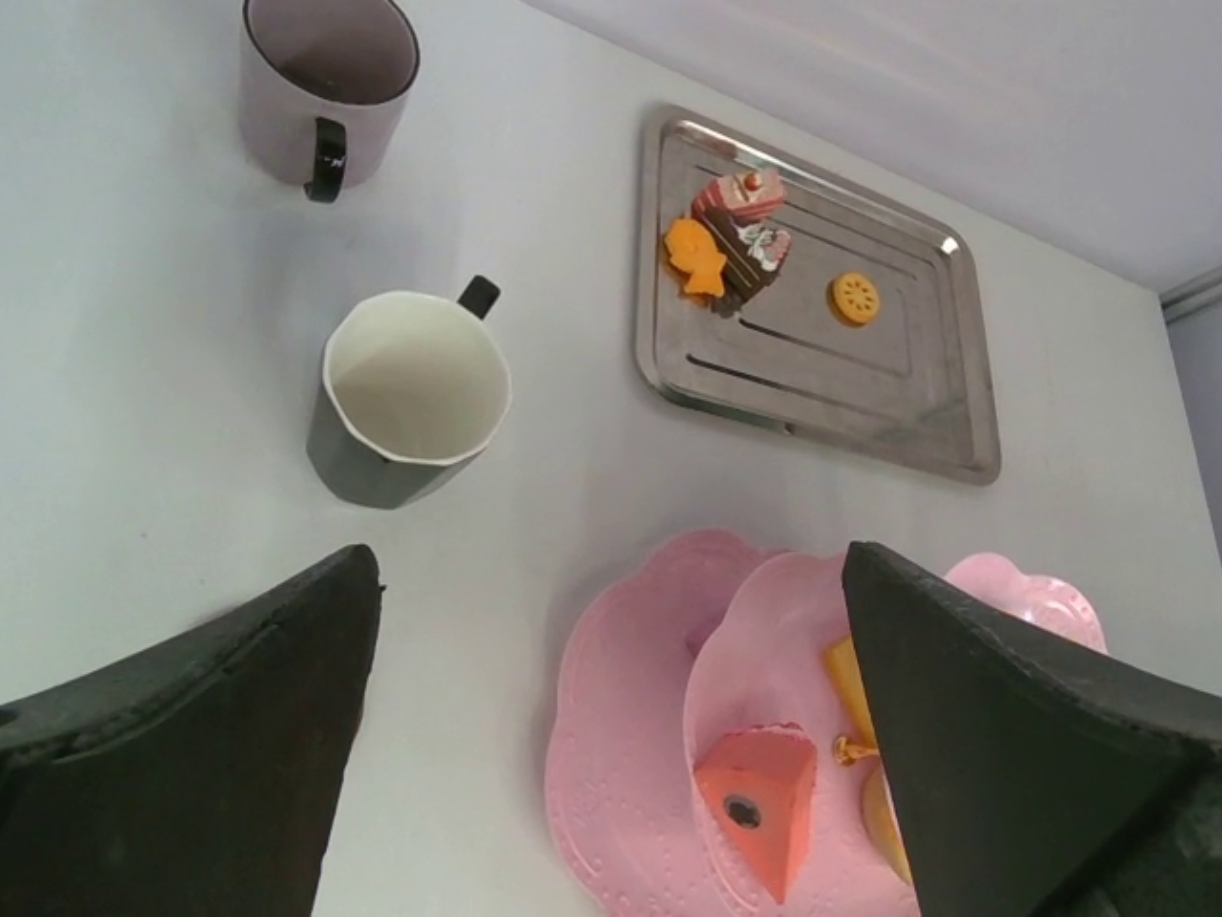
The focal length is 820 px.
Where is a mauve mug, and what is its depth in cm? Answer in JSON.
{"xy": [327, 48], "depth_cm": 47.2}
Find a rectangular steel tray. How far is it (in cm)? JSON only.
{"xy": [877, 390], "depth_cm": 66.1}
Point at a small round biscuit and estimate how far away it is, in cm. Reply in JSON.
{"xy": [856, 297], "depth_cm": 67.4}
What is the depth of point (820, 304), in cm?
66.2
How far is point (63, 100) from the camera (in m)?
0.44
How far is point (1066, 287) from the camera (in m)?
0.84
